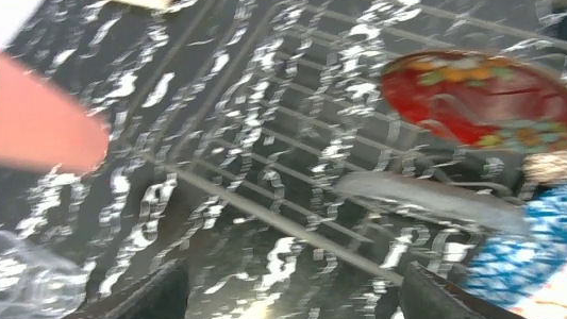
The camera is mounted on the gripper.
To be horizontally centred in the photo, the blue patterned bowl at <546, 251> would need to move left.
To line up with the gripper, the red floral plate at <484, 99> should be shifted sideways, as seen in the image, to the left.
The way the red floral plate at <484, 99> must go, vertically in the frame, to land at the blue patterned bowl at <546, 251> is down.
